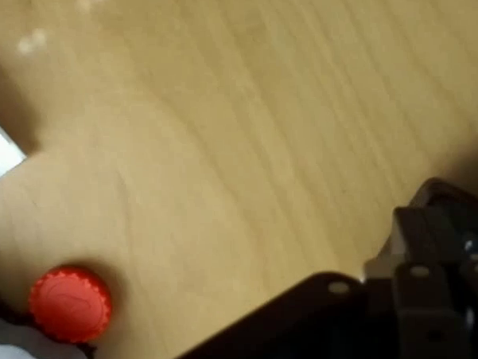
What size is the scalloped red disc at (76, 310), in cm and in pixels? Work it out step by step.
True size ~ 3.3 cm
Opposite edges: (45, 273), (99, 338)
Apparent size = sqrt((99 - 45)**2 + (338 - 273)**2) = 85 px
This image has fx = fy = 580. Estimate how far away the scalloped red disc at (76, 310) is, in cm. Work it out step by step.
Depth = focal length * true size / apparent size = 580 * 3.3 / 85 = 22.5 cm
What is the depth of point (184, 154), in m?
0.210
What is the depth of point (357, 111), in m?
0.200
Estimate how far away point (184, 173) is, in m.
0.212
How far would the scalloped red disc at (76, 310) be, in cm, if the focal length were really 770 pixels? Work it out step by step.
Depth = focal length * true size / apparent size = 770 * 3.3 / 85 = 29.9 cm
